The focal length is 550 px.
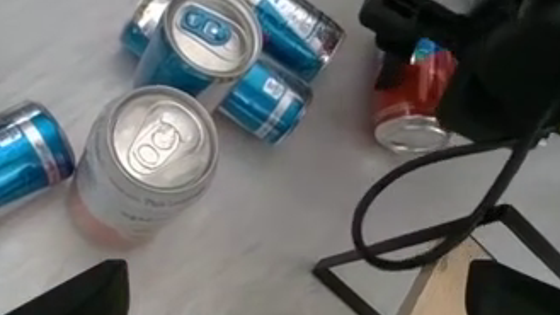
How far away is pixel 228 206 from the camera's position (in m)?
0.40

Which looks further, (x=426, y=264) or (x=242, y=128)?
(x=242, y=128)

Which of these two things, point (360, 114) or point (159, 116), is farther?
point (360, 114)

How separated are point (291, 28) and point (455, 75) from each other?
0.444 feet

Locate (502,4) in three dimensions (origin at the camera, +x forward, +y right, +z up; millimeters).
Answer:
(337, 130, 90)

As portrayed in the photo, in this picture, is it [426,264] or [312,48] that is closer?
[426,264]

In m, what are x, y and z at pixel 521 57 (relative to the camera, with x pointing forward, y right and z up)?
(0.263, 0.110, 0.046)

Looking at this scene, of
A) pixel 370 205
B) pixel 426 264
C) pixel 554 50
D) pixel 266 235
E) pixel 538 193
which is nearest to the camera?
pixel 554 50

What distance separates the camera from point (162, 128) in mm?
263

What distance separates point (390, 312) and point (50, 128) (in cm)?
28.8

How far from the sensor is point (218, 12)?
0.28 m

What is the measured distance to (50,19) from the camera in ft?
1.26

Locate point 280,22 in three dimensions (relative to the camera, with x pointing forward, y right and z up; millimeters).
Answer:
(414, -1, 99)

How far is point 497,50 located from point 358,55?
242mm

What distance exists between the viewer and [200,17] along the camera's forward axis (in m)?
0.28

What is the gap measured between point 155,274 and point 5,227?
9.9 cm

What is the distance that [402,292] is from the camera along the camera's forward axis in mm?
446

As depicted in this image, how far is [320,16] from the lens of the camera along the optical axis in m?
0.43

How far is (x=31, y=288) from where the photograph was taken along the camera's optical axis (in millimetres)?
325

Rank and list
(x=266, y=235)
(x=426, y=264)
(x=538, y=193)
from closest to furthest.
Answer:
(x=426, y=264) < (x=266, y=235) < (x=538, y=193)

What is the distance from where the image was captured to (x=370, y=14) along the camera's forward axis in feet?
1.21

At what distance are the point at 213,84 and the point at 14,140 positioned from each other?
0.12 m

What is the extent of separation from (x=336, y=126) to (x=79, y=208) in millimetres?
230
